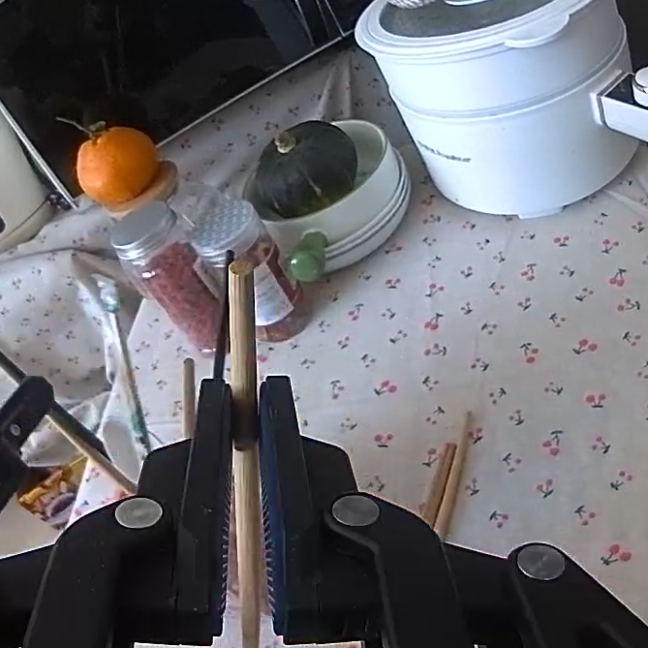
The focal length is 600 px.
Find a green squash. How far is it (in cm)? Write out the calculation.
Location: (305, 168)
Endpoints: (282, 131), (321, 209)
Apparent size = sqrt((321 - 282)^2 + (209 - 131)^2) = 87 px
Physical size ≈ 8.1 cm
Distance from the camera = focal length * physical size / apparent size = 600 * 8.1 / 87 = 55.9 cm
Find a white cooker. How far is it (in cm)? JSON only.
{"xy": [515, 88], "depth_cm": 39.2}
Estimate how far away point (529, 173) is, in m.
0.44
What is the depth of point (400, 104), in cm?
48.9
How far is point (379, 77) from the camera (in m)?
0.75
